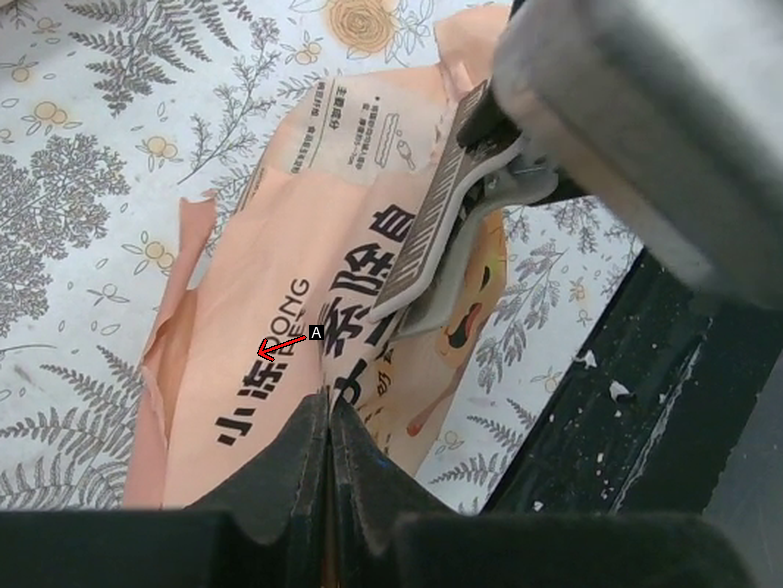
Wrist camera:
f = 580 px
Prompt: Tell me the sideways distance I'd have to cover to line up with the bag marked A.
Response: Roughly 2.3 centimetres left.

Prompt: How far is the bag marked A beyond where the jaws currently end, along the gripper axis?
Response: 3.4 centimetres forward.

